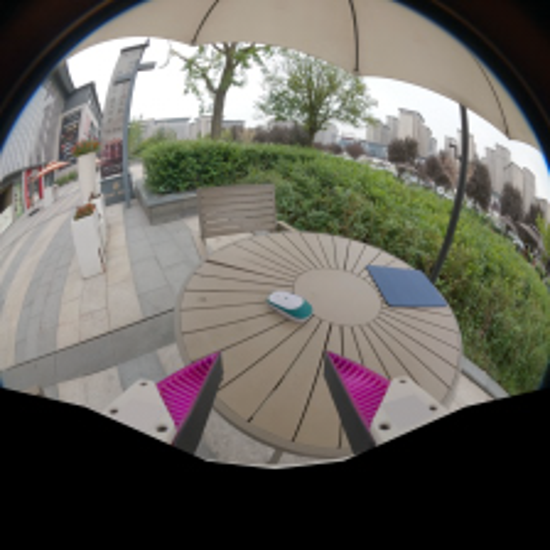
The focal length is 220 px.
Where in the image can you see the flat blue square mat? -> (406, 288)
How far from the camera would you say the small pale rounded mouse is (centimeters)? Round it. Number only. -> 45
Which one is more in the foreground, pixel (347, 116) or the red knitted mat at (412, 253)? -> not visible
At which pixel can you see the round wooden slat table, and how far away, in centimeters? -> (234, 320), 43 centimeters
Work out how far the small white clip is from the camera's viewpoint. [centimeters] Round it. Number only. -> not in view
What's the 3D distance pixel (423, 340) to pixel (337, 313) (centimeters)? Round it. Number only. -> 23
